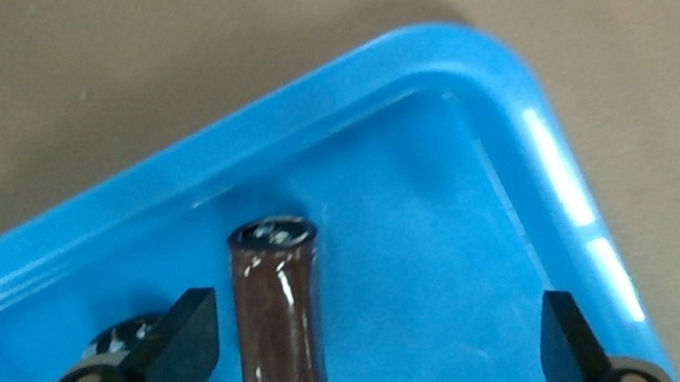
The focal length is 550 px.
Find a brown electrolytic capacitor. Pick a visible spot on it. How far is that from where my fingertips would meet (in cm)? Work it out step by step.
Where the fingertips would meet: pixel (379, 320), depth ≈ 16.4 cm
Brown electrolytic capacitor: pixel (278, 311), depth ≈ 16.7 cm
Forward = object depth - fingertip depth = 16.7 - 16.4 = 0.3 cm
Right of the fingertips ≈ -3.1 cm
Down from the fingertips ≈ -0.2 cm
Straight-line distance = √(forward² + right² + down²) = √(0.3² + (-3.1)² + (-0.2)²) = 3.1 cm
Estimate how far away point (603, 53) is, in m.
0.20
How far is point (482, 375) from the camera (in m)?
0.21
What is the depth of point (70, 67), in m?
0.19
